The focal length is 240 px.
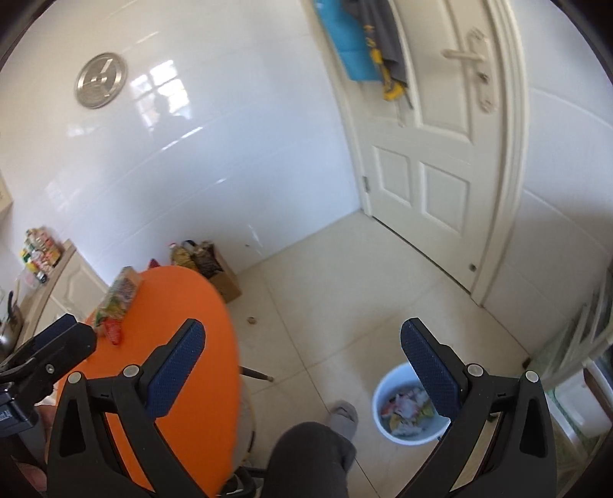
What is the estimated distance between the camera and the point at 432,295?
3.234 feet

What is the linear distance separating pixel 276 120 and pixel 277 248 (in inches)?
31.43

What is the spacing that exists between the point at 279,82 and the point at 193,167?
625 millimetres

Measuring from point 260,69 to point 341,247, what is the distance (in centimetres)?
111.1

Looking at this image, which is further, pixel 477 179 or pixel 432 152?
pixel 432 152

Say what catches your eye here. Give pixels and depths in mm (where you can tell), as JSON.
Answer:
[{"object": "bucket", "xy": [399, 370], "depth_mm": 581}, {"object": "cabinet", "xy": [73, 284]}, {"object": "cardboard box", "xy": [226, 285], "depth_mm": 1254}]

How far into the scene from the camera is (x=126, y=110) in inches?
29.34

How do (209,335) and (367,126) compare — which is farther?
(367,126)

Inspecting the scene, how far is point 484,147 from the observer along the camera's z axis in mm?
511

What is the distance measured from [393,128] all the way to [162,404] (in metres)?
1.112

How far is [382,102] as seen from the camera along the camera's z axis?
83.2 centimetres

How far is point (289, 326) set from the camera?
1.113 m

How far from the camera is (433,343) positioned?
0.082 meters

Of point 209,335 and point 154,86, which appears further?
point 154,86

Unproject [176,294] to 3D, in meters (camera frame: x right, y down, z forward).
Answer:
(-0.236, 0.079, 0.402)

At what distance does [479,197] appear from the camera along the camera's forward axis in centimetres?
63.8

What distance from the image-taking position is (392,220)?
4.314 feet

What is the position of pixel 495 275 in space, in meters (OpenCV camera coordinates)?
(0.772, 0.091, 0.696)
